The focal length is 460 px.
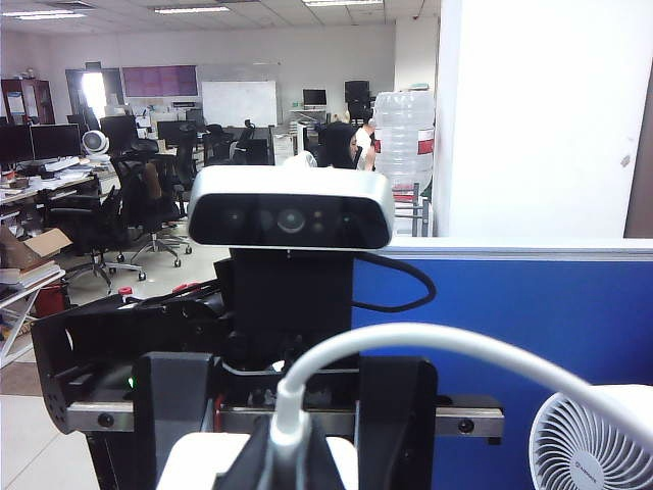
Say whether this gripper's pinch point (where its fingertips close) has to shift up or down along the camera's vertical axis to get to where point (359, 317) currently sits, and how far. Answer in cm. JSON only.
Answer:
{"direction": "down", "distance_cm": 6.4}

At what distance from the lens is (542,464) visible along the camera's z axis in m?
0.597

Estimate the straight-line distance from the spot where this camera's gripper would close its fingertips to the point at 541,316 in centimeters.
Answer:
58.6

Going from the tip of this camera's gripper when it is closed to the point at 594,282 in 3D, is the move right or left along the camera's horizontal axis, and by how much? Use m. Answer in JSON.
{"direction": "right", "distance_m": 0.337}

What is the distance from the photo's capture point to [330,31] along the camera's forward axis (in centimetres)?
592.6

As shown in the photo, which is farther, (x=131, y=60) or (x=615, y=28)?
(x=131, y=60)

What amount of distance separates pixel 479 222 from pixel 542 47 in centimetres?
58.7

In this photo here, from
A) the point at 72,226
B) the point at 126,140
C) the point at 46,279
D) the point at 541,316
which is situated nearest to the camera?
the point at 541,316

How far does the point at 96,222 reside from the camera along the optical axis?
356.9 centimetres

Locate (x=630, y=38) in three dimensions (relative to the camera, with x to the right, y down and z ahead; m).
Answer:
(0.913, -0.629, 1.421)

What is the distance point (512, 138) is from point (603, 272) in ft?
3.541

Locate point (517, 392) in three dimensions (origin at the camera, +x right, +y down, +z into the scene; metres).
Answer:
(0.259, 0.208, 0.652)

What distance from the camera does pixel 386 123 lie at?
2.135 m

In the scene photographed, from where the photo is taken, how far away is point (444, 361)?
64.6 cm

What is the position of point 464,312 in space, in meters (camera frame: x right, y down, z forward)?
(0.175, 0.092, 0.616)

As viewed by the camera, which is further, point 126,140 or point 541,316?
point 126,140

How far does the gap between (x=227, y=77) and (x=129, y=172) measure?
2.903 meters

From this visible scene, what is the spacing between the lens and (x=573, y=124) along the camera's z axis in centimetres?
151.1

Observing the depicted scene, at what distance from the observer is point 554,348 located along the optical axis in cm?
62.1

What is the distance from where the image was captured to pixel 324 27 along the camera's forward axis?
5924 mm

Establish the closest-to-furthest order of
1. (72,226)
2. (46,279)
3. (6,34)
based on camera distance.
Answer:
(46,279) → (72,226) → (6,34)

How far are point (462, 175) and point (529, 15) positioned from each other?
521 mm

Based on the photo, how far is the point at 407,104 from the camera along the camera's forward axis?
2090 mm

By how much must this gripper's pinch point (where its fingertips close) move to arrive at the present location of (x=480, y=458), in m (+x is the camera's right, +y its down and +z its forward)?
(0.228, 0.283, 0.598)

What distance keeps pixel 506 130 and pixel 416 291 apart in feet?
3.719

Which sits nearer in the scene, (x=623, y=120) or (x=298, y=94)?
(x=623, y=120)

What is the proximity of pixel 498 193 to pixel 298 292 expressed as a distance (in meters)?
1.545
